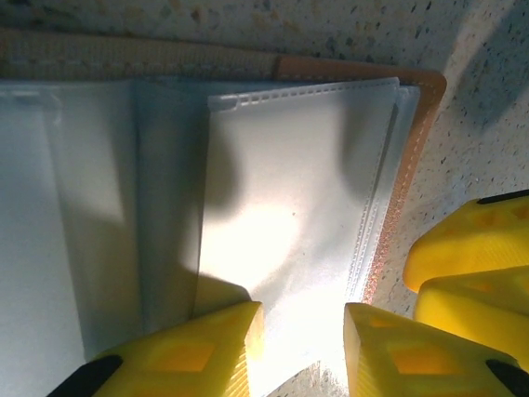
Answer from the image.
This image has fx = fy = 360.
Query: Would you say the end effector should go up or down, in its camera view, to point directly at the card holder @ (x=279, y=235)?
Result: In the picture, up.
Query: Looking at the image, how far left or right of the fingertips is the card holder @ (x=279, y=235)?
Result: Just about 0.2 inches left.
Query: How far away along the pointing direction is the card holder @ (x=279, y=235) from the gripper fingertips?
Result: Something like 0.2 inches.
